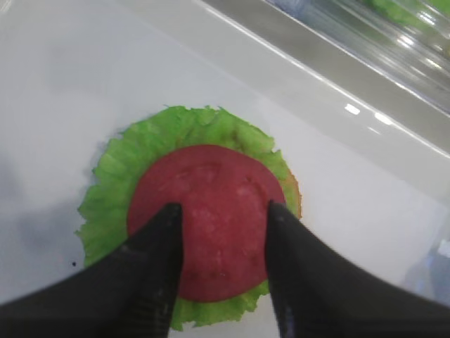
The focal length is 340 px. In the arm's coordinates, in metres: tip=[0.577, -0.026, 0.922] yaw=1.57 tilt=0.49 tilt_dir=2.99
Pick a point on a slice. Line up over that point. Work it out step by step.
Slice: at (211, 197)
Spot straight below the gripper: (217, 220)
Offset right in the image ~ -0.003 m
Offset up in the image ~ 0.011 m
Image right, in the arm's axes = (cos(yaw), sin(yaw)) = (cos(1.57), sin(1.57)) = (0.001, 1.000)
Image up, in the arm's axes = (-sin(yaw), cos(yaw)) = (-1.000, 0.001)
Move = offset right * image right + offset up * image up = -0.003 * (0.001, 1.000) + 0.011 * (-1.000, 0.001) = (-0.011, -0.003) m
New position = tip + move = (0.577, -0.026) + (-0.011, -0.003) = (0.566, -0.029) m
Length of the move = sqrt((-0.011)**2 + (-0.003)**2) = 0.011 m
Lined up already (within 0.02 m)? 0.011 < 0.02, so yes
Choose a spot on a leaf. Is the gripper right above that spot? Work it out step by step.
Leaf: at (112, 190)
Spot straight below the gripper: (217, 220)
Offset right in the image ~ -0.055 m
Offset up in the image ~ 0.014 m
Image right, in the arm's axes = (cos(yaw), sin(yaw)) = (cos(1.57), sin(1.57)) = (0.001, 1.000)
Image up, in the arm's axes = (-sin(yaw), cos(yaw)) = (-1.000, 0.001)
Move = offset right * image right + offset up * image up = -0.055 * (0.001, 1.000) + 0.014 * (-1.000, 0.001) = (-0.014, -0.055) m
New position = tip + move = (0.577, -0.026) + (-0.014, -0.055) = (0.563, -0.081) m
Length of the move = sqrt((-0.014)**2 + (-0.055)**2) = 0.057 m
Lined up (within 0.02 m)? 0.057 >= 0.02, so no
